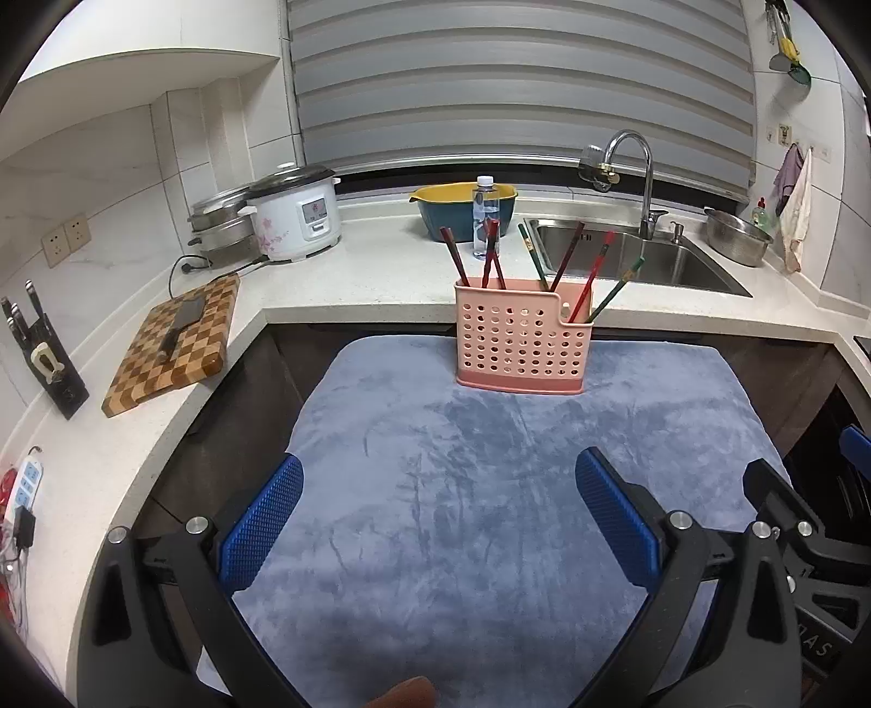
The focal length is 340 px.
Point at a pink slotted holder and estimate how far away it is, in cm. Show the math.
Position in the image: (515, 345)
Opposite edges: (457, 334), (590, 338)
Span in pixels = sqrt((590 - 457)^2 + (338 - 334)^2) = 133 px
True span ≈ 18.0 cm
Distance = focal length * true span / span in pixels = 340 * 18.0 / 133 = 46.0 cm
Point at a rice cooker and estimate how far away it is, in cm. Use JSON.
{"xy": [292, 207], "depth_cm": 70.8}
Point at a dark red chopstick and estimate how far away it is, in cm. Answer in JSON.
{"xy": [461, 271], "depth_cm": 46.9}
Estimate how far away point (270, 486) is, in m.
0.088
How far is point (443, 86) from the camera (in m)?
0.793
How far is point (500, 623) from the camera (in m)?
0.223
